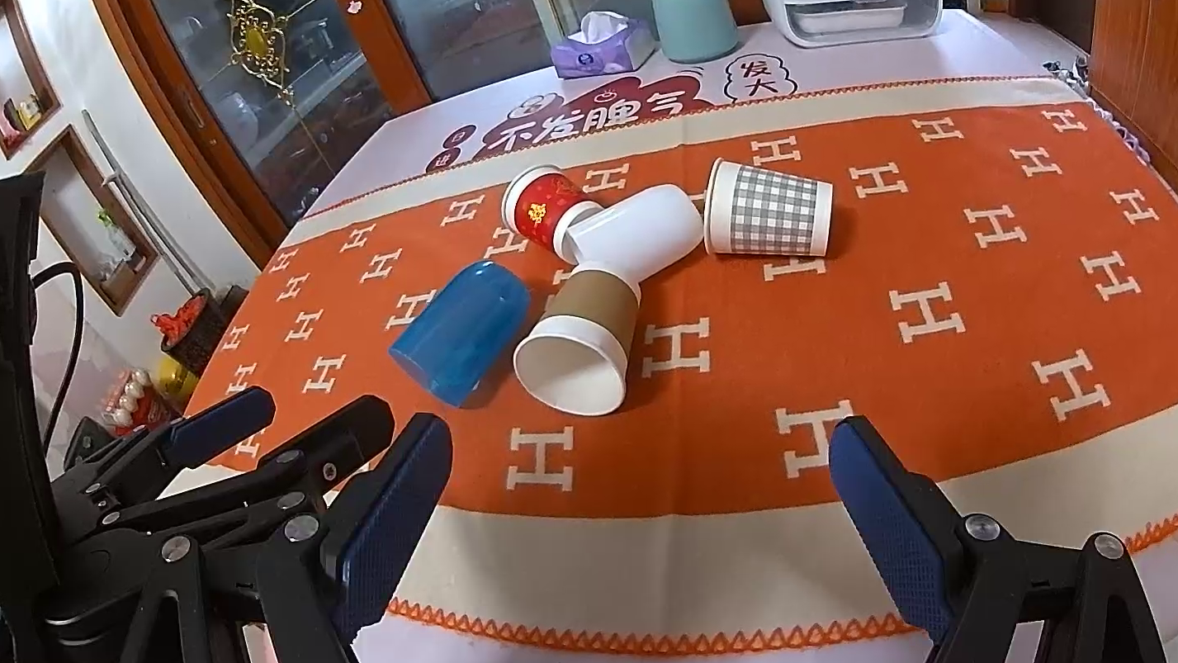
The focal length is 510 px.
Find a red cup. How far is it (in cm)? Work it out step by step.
Pixel: (542, 203)
Endpoints: (533, 240), (567, 179)
Size in the image = √((567 - 533)² + (240 - 179)²) = 70 px
Actual size ≈ 5.9 cm
Distance = focal length × actual size / size in the image = 510 × 5.9 / 70 = 43.0 cm
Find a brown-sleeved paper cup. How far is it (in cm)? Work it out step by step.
Pixel: (570, 363)
Endpoints: (564, 412), (586, 264)
Size in the image = √((586 - 564)² + (412 - 264)²) = 150 px
Actual size ≈ 10.0 cm
Distance = focal length × actual size / size in the image = 510 × 10.0 / 150 = 34.0 cm
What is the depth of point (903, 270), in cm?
33.6
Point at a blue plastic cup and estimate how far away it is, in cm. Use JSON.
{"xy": [474, 319], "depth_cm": 35.3}
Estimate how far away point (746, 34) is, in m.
0.72
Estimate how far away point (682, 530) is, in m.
0.26
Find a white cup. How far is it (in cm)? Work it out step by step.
Pixel: (652, 229)
Endpoints: (618, 203), (648, 278)
Size in the image = √((648 - 618)² + (278 - 203)²) = 81 px
Actual size ≈ 6.0 cm
Distance = focal length × actual size / size in the image = 510 × 6.0 / 81 = 37.8 cm
